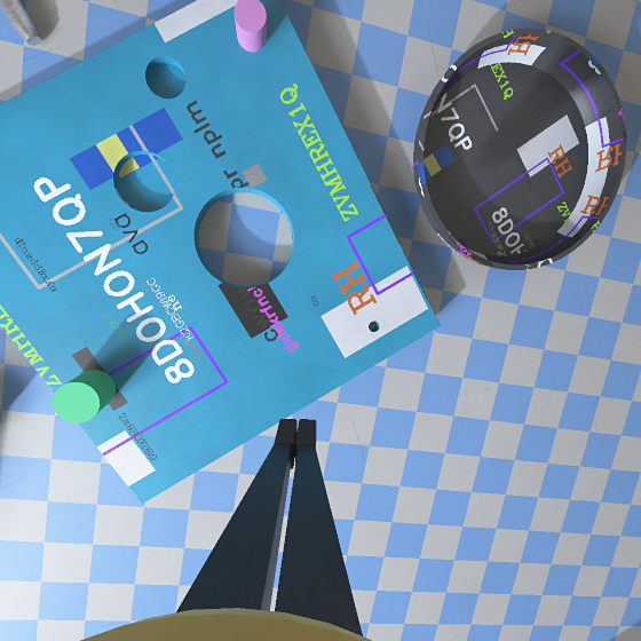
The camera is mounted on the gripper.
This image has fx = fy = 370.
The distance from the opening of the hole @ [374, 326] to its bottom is 0.8 centimeters.
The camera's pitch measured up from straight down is 13 deg.
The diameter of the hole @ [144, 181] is 3.0 centimeters.
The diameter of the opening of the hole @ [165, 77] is 1.9 centimeters.
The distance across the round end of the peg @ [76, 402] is 2.1 centimeters.
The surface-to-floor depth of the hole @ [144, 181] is 0.7 centimeters.
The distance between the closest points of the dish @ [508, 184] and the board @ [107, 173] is 2.1 centimeters.
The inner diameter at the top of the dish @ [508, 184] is 12.3 centimeters.
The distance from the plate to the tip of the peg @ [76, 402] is 2.1 centimeters.
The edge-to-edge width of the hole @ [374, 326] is 0.7 centimeters.
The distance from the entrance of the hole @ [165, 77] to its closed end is 0.7 centimeters.
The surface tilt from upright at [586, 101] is 27 deg.
